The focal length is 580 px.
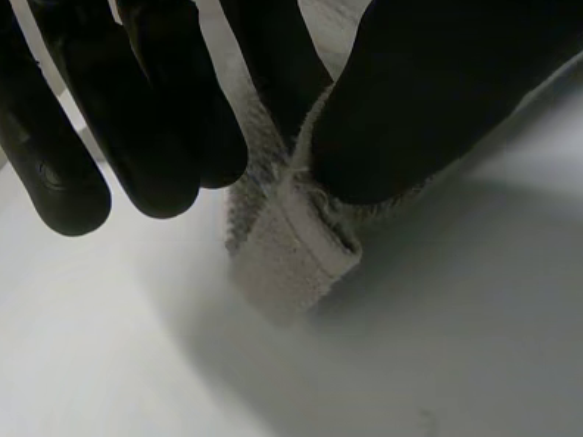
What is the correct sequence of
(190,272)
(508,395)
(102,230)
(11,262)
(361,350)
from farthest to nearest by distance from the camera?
1. (11,262)
2. (102,230)
3. (190,272)
4. (361,350)
5. (508,395)

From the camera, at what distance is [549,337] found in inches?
4.36

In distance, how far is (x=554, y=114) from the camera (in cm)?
14.2

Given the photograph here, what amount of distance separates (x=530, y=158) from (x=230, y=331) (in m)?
0.09

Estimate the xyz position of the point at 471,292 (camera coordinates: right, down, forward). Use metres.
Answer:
(0.038, 0.016, 0.127)

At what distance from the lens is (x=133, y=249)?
0.24 m

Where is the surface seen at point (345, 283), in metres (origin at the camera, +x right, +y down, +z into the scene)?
(0.013, 0.017, 0.151)

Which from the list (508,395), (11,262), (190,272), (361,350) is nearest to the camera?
(508,395)

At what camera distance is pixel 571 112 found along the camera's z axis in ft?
0.46

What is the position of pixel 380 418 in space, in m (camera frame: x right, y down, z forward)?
(0.018, 0.041, 0.121)

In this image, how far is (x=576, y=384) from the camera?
0.10m

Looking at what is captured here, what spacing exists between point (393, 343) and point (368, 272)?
0.075ft

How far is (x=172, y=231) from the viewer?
226 mm

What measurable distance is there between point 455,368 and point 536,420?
0.059 feet

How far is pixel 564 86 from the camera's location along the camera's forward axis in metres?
0.14

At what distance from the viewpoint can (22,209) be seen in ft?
1.32

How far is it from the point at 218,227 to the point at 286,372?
2.98 inches

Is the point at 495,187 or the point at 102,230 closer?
the point at 495,187

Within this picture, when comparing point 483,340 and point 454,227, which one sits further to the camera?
point 454,227

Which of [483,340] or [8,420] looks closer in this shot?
[483,340]

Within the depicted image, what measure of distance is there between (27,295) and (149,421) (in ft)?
0.52

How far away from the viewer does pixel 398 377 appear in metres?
0.12
